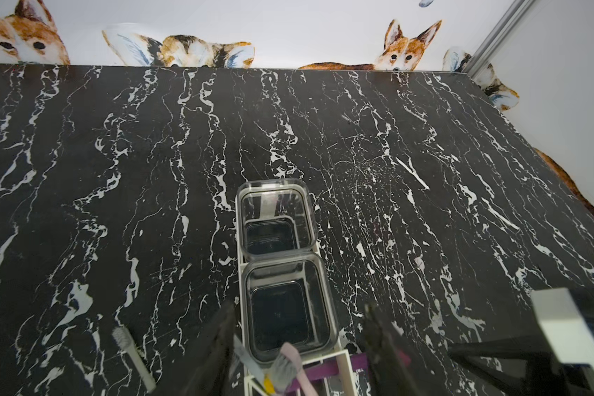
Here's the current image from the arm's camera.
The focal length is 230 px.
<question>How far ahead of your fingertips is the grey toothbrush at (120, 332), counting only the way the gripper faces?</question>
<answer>8.8 centimeters.</answer>
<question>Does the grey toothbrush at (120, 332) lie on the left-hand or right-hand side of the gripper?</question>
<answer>Left.</answer>
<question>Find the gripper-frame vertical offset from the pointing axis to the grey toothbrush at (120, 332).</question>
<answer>Down by 15.2 centimeters.</answer>
